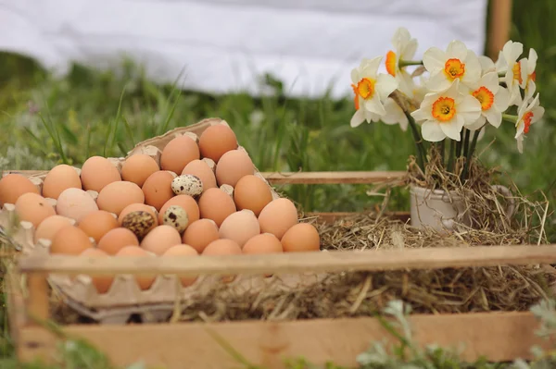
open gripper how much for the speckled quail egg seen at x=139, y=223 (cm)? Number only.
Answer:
2.9
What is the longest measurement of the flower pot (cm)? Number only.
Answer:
12.2
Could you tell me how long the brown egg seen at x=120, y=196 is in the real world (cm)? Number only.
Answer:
5.1
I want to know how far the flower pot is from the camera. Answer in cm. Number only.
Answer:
112.2
